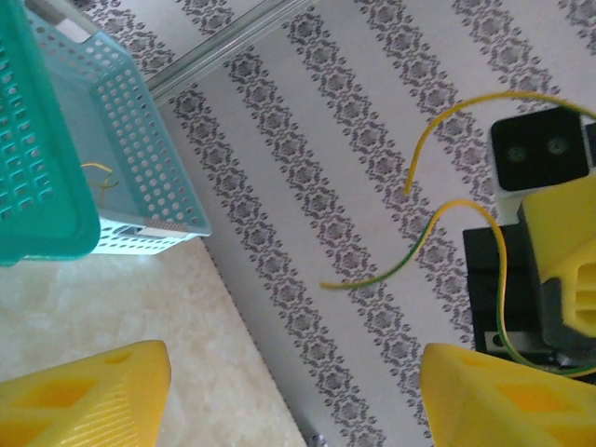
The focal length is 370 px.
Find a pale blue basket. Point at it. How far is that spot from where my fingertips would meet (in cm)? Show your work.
Where the fingertips would meet: pixel (294, 360), depth ≈ 9.4 cm
Pale blue basket: pixel (131, 121), depth ≈ 49.8 cm
Ahead = object depth - fingertip depth = 49.8 - 9.4 = 40.4 cm
Right of the fingertips ≈ -22.0 cm
Down from the fingertips ≈ -17.8 cm
Distance = √(ahead² + right² + down²) = √(40.4² + (-22.0)² + (-17.8)²) = 49.3 cm
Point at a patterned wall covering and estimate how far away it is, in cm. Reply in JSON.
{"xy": [296, 137], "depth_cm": 68.7}
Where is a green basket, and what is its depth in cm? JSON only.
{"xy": [48, 213], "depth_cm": 22.2}
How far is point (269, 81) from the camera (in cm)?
69.8
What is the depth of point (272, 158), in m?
0.696
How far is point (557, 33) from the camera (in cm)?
59.9
